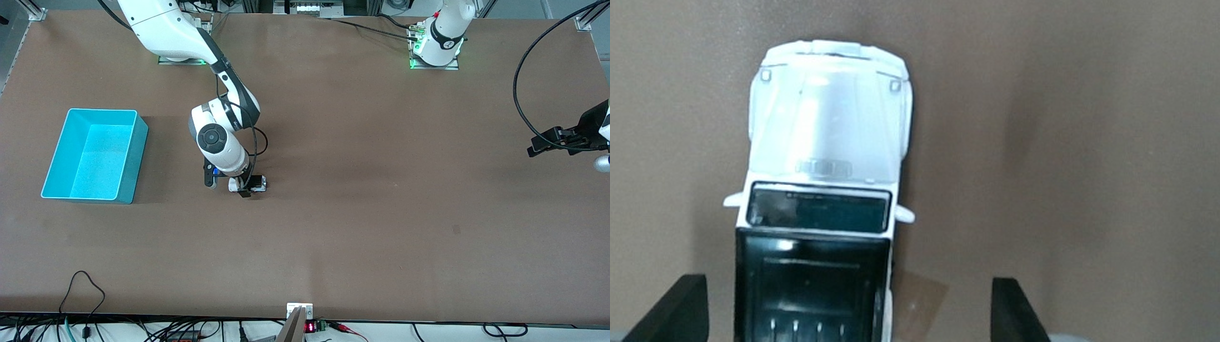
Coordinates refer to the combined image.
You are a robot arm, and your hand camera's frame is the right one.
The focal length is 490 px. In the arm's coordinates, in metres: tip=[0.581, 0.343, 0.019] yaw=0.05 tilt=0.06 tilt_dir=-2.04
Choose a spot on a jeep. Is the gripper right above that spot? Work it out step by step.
Jeep: pixel (826, 150)
Spot straight below the gripper: (853, 290)
Offset right in the image ≈ -0.006 m
Offset up in the image ≈ 0.051 m
Image right, in the arm's axes = (cos(yaw), sin(yaw)) = (cos(0.05), sin(0.05)) = (0.999, 0.050)
Image up, in the arm's axes = (-sin(yaw), cos(yaw)) = (-0.050, 0.999)
Move = offset right × image right + offset up × image up = -0.006 × (0.999, 0.050) + 0.051 × (-0.050, 0.999) = (-0.009, 0.051) m
Goal = tip + move = (0.581, 0.343) + (-0.009, 0.051) = (0.572, 0.394) m
Distance to move = √((-0.009)² + 0.051²) = 0.052 m
Lined up (within 0.02 m)? 0.052 ≥ 0.02, so no
